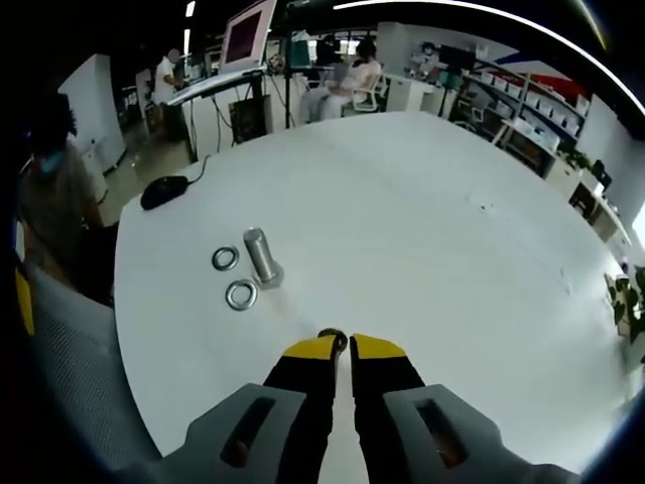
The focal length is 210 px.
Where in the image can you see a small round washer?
[343, 340]

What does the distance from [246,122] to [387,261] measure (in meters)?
2.146

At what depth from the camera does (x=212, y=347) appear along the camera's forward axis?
155 mm

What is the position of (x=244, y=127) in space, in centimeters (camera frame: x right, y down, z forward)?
(-93.8, -112.6, 177.3)

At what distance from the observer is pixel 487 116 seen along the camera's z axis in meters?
3.132

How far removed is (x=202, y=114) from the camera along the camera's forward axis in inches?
48.28

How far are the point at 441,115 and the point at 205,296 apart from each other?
4.136m

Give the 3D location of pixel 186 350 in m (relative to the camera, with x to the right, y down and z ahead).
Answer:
(-0.148, 0.109, 0.147)

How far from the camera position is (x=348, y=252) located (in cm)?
24.1

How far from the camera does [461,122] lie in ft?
11.534

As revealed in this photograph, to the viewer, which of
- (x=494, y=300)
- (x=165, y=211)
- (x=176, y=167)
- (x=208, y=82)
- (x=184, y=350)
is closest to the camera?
(x=184, y=350)

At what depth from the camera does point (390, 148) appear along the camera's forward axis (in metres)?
0.447

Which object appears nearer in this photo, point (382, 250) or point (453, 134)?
point (382, 250)

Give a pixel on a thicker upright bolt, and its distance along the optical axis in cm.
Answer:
(262, 257), 17.6 cm

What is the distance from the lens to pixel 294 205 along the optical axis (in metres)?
0.292

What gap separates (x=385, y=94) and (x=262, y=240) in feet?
11.529

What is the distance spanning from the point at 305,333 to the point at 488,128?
5.059 metres

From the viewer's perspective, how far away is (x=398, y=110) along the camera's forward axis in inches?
108.50

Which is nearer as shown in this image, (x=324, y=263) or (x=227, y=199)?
(x=324, y=263)

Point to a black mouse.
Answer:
(164, 190)
